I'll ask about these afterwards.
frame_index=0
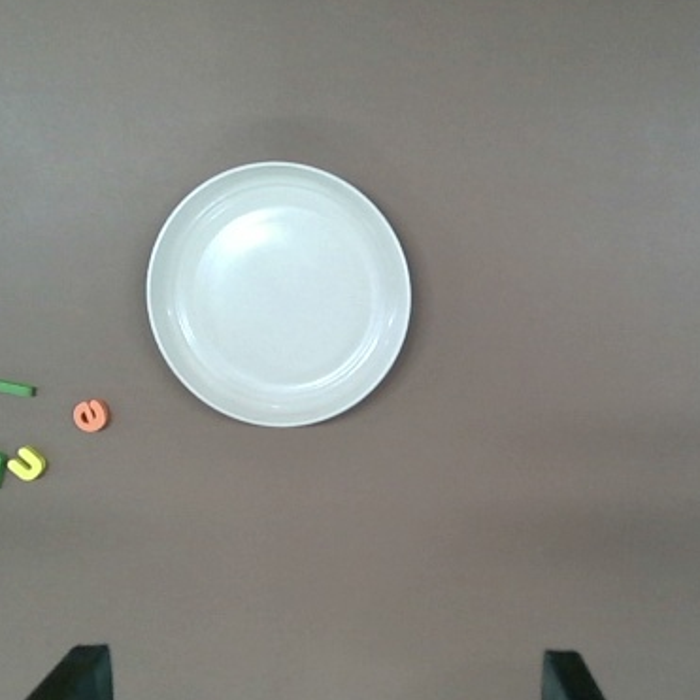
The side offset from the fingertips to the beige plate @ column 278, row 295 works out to 66 mm left.
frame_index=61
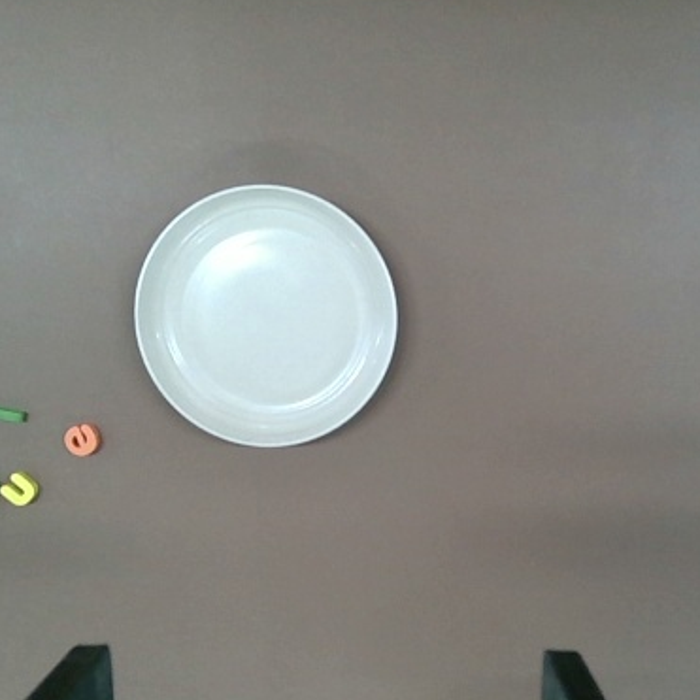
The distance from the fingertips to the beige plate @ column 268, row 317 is 436 mm.
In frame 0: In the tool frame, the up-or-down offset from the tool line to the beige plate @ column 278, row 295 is 94 mm up.
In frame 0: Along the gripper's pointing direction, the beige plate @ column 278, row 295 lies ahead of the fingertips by 421 mm.
